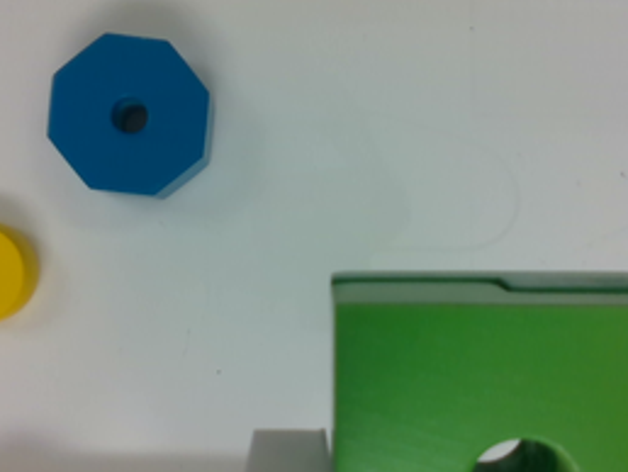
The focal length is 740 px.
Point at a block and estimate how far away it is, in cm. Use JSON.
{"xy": [130, 105], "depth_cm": 34.8}
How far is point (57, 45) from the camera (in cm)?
36.2
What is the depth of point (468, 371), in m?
0.107
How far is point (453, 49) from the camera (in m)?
0.369
